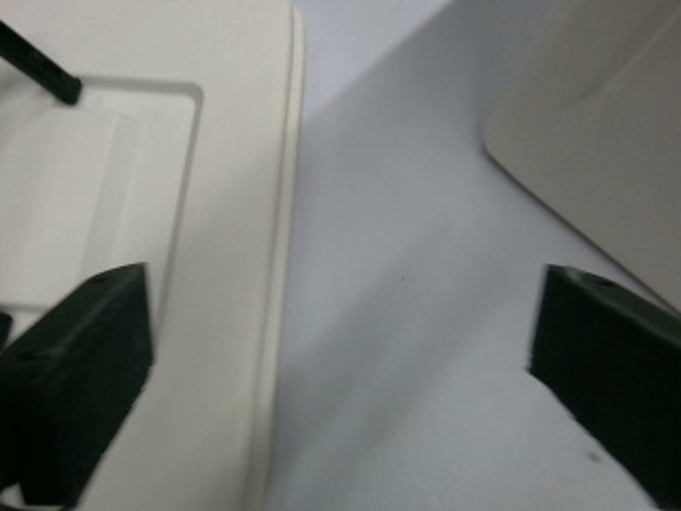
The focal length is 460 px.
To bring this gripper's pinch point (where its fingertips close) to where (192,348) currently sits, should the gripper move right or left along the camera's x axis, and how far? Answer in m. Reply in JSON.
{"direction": "left", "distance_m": 0.051}

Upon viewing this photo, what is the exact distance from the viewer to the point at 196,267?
6.25 inches

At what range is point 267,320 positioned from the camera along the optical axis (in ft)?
0.530

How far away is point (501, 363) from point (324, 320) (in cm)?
7.0

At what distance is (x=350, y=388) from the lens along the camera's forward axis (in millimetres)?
176

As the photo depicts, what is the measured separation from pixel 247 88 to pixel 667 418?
0.167 metres

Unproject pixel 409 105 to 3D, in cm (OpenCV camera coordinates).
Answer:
(3.2, -7.0, 21.8)

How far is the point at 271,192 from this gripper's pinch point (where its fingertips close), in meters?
0.069

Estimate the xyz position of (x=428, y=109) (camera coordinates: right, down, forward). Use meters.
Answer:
(0.041, -0.068, 0.218)

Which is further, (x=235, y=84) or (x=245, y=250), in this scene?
(x=235, y=84)

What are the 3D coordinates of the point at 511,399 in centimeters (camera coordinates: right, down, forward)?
(6.5, 5.5, 18.1)

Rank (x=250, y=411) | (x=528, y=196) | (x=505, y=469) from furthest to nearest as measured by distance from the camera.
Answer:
(x=528, y=196)
(x=505, y=469)
(x=250, y=411)

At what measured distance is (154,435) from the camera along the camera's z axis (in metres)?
0.144

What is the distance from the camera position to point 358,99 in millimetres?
217

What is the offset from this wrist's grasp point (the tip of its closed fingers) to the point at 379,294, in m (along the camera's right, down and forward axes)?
(0.015, 0.009, 0.075)

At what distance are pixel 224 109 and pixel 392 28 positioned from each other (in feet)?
0.343

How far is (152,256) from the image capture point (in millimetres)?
162

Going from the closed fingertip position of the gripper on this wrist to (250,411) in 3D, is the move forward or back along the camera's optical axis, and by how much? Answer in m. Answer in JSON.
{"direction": "forward", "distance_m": 0.037}

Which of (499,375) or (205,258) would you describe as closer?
(205,258)

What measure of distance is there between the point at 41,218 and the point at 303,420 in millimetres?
123

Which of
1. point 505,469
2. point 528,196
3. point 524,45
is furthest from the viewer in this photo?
point 524,45

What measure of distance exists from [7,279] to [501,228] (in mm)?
193

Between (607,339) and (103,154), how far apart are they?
6.72 inches

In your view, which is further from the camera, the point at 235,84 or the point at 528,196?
the point at 528,196

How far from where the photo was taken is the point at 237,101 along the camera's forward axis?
0.180 m

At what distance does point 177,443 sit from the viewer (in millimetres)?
144

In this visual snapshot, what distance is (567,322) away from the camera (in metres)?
0.089
